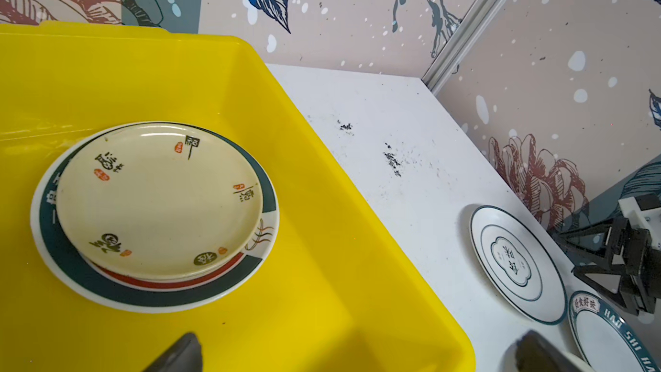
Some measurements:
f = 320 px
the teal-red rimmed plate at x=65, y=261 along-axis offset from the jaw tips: 10.4 centimeters
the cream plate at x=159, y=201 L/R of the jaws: left
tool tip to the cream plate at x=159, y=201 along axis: 17.9 centimeters
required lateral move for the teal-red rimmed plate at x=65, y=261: left
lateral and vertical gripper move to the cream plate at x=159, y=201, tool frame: left 17.0 centimeters and down 6.7 centimeters
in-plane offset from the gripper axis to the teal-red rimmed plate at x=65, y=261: left 19.1 centimeters and down 6.2 centimeters
